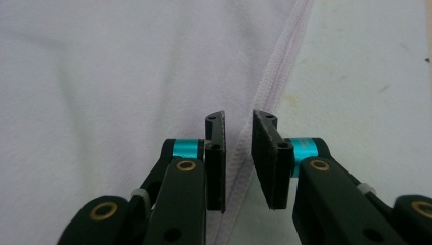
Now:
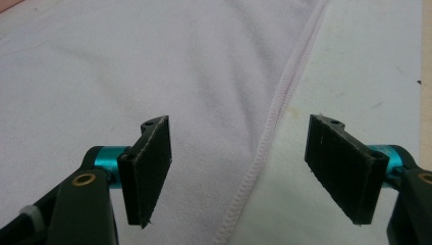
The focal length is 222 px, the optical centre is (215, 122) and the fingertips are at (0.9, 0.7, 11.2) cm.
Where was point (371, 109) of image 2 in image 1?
[377, 93]
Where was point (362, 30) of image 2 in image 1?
[360, 3]
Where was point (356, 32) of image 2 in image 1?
[354, 5]
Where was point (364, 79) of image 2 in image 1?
[367, 58]
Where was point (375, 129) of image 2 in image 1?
[383, 116]
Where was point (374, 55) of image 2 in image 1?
[376, 31]
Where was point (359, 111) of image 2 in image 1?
[364, 96]
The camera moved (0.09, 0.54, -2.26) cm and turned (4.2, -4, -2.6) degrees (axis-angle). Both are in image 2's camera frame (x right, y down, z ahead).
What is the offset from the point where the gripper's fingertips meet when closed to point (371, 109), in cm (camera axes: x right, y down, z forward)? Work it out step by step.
Match in image 1: (377, 93)
Lens distortion: small
With the camera's turn undone = (377, 93) rotated by (-4.2, 4, 2.6) degrees = (402, 116)
Parallax in x = 402 - 371 = 31 px
Pixels from centre = 402 - 215 = 187 px
Depth = (focal length · move right - pixels from centre · move ahead) / parallax = (222 · 0.09 - 187 · (-2.26)) / 31 = (19.98 - (-422.62)) / 31 = 442.6 / 31 = 14.3 cm
Right of the camera = (x - centre x) · depth / focal length = (371 - 215) · 14.3 / 222 = 10.0 cm
Down from the camera = (y - centre y) · depth / focal length = (109 - 122) · 14.3 / 222 = -0.8 cm
From the fingertips = (right, down, depth) - fingertips = (10.0, -0.8, 14.3) - (0.9, 0.7, 11.2) = (9.1, -1.5, 3.1) cm
Between the fingers? no
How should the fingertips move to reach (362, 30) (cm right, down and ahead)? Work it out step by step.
Match in image 1: (360, 3)
Lens distortion: small
With the camera's turn undone = (360, 3) rotated by (-4.2, 4, 2.6) degrees = (383, 25)
Parallax in x = 383 - 362 = 21 px
Pixels from centre = 383 - 215 = 168 px
Depth = (focal length · move right - pixels from centre · move ahead) / parallax = (222 · 0.09 - 168 · (-2.26)) / 21 = (19.98 - (-379.68)) / 21 = 399.66 / 21 = 19.0 cm
Right of the camera ≈ 12.7 cm
Down from the camera ≈ -8.0 cm
From the fingertips = (right, down, depth) - fingertips = (12.7, -8.0, 19.0) - (0.9, 0.7, 11.2) = (11.8, -8.7, 7.8) cm
Between the fingers? no
